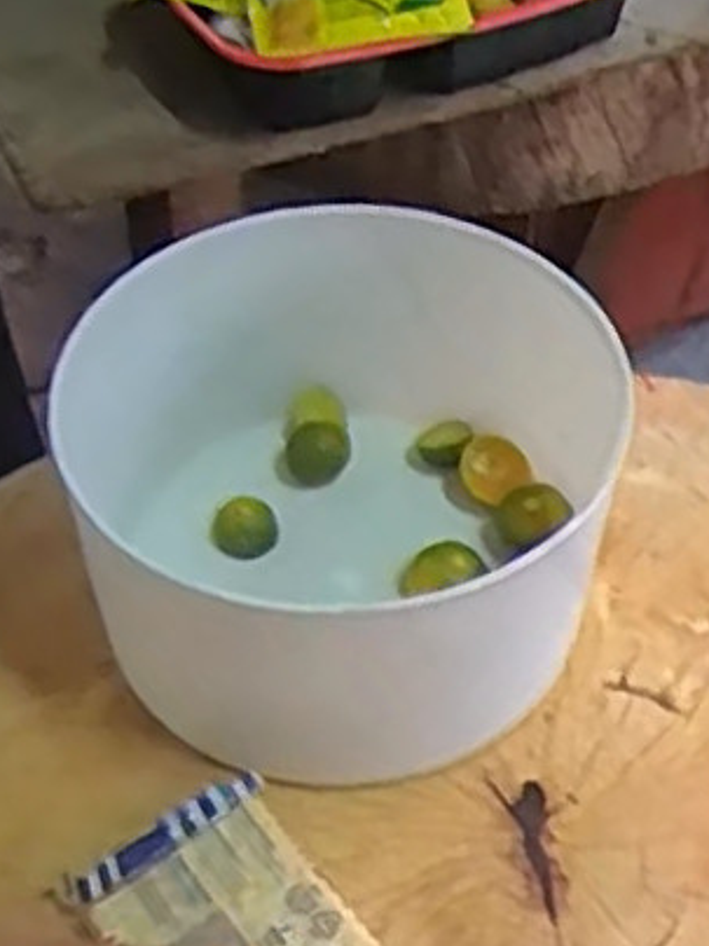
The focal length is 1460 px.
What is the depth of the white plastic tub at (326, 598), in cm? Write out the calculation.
Opposite edges: (47, 439), (631, 439)
Real span: about 18.4 cm
Span in the image = 631 - 47 = 584 px
Depth = focal length * real span / span in the image = 1460 * 18.4 / 584 = 46.0 cm
